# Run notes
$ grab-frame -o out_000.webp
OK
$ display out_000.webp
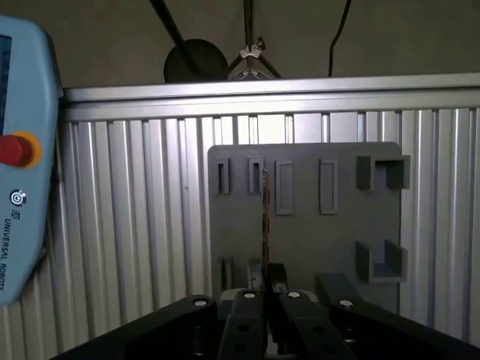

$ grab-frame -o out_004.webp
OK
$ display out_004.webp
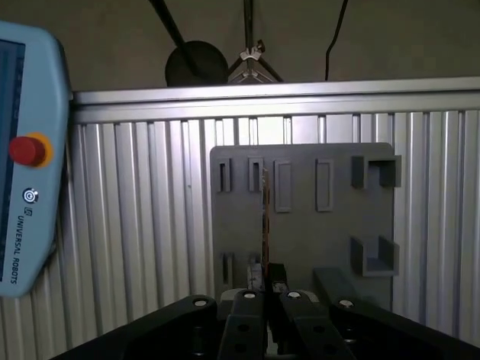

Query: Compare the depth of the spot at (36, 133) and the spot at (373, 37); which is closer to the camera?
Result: The spot at (36, 133)
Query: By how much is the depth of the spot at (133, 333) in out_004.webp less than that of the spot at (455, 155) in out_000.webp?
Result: 238 mm
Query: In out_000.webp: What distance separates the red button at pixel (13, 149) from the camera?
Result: Roughly 279 mm
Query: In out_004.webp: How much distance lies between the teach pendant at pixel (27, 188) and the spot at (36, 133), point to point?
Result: Roughly 59 mm
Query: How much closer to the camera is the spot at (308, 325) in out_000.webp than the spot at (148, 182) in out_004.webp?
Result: 262 mm
